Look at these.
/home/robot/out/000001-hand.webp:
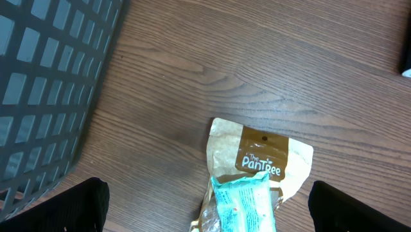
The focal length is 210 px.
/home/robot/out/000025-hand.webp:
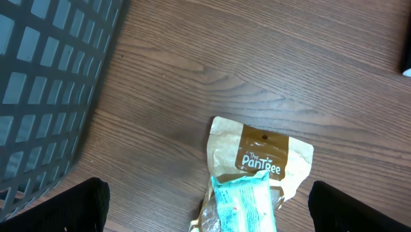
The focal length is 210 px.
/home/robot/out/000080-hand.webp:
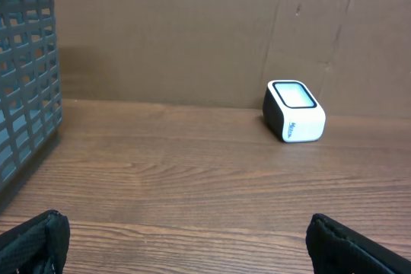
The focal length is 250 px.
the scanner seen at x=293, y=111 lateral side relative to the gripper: right
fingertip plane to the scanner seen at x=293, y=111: 370 mm
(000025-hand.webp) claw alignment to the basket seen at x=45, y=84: left 142 mm / up 17 mm
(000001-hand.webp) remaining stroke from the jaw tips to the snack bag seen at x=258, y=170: 144 mm
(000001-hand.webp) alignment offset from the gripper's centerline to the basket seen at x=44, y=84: left 142 mm / up 18 mm
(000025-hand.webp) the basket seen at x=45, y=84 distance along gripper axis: 105 mm
